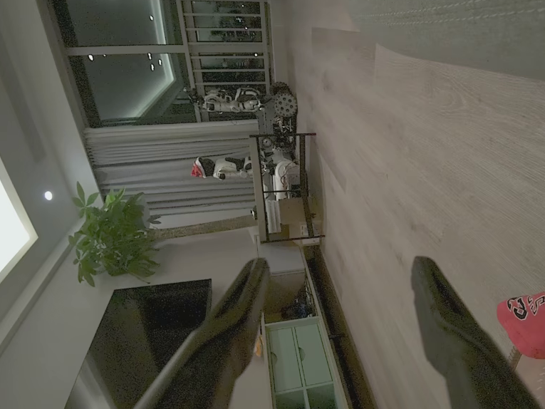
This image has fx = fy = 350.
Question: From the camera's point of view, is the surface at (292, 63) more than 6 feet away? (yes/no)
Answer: yes

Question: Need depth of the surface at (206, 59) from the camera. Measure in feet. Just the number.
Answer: 12

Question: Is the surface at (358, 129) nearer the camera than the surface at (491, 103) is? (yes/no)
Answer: no

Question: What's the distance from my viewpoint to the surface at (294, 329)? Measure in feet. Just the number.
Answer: 7

